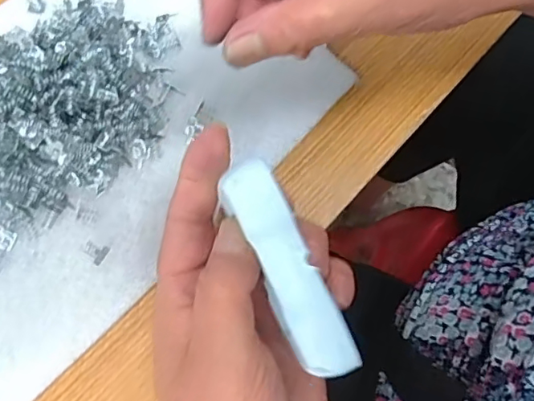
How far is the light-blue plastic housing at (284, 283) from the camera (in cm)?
19.4
